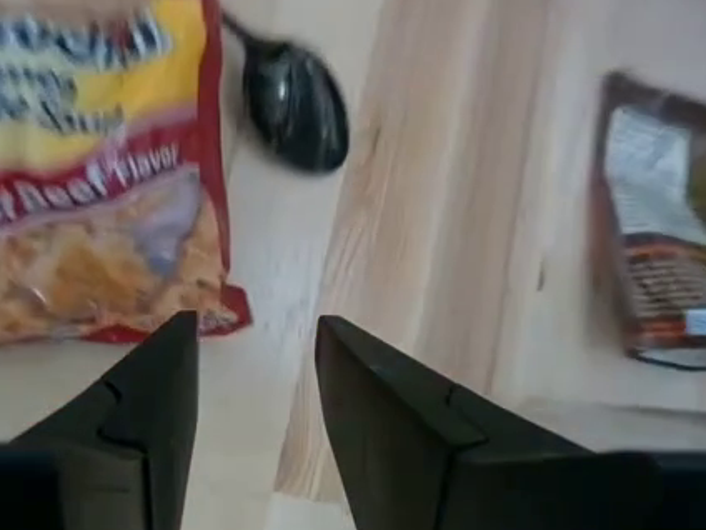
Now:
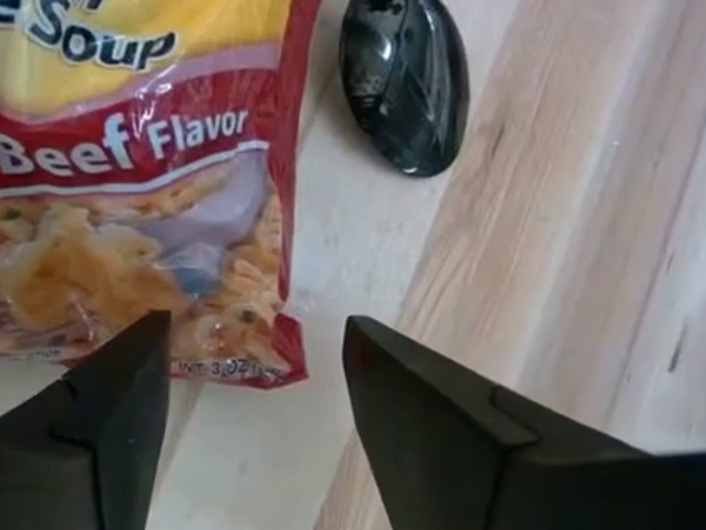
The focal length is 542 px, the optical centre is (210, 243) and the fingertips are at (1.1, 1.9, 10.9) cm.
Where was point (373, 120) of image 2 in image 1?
[281, 139]
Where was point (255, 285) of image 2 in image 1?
[203, 262]
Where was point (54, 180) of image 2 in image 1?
[60, 210]
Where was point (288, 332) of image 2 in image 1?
[234, 292]
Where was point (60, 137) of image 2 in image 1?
[62, 182]
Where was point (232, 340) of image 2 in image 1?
[193, 302]
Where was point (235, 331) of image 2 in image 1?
[194, 294]
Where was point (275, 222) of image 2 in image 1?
[211, 217]
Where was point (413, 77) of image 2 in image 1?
[305, 105]
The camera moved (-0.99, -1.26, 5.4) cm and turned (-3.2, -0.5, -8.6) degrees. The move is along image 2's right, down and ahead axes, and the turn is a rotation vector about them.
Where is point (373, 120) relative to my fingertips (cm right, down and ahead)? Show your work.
Same point in image 1: (281, 139)
Lens distortion: small
Corrected for the turn = (281, 139) rotated by (3.2, 0.5, 8.6) degrees = (304, 120)
Parallax in x = 304 - 373 = -69 px
Pixels from centre = 304 - 210 = 94 px
Depth = (focal length * move right - pixels from centre * move ahead) / parallax = (542 * (-0.99) - 94 * 5.4) / (-69) = (-536.58 - 507.6) / (-69) = -1044.18 / (-69) = 15.1 cm
Right of the camera = (x - centre x) * depth / focal length = (373 - 210) * 15.1 / 542 = 4.5 cm
Down from the camera = (y - centre y) * depth / focal length = (120 - 243) * 15.1 / 542 = -3.4 cm
Offset = (right, down, depth) - fingertips = (4.5, -3.4, 15.1) - (1.1, 1.9, 10.9) = (3.4, -5.3, 4.2) cm
Between the fingers? no
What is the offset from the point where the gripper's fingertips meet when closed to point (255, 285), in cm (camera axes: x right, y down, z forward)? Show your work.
Same point in image 1: (203, 262)
Lens distortion: small
Corrected for the turn = (203, 262) rotated by (3.2, 0.5, 8.6) degrees = (207, 231)
Parallax in y = 231 - 285 = -54 px
Pixels from centre = 231 - 243 = -12 px
Depth = (focal length * move down - pixels from centre * move ahead) / parallax = (542 * (-1.26) - (-12) * 5.4) / (-54) = (-682.92 - (-64.8)) / (-54) = -618.12 / (-54) = 11.4 cm
Right of the camera = (x - centre x) * depth / focal length = (255 - 210) * 11.4 / 542 = 0.9 cm
Down from the camera = (y - centre y) * depth / focal length = (285 - 243) * 11.4 / 542 = 0.9 cm
Offset = (right, down, depth) - fingertips = (0.9, 0.9, 11.4) - (1.1, 1.9, 10.9) = (-0.2, -1.0, 0.5) cm
Between the fingers? maybe
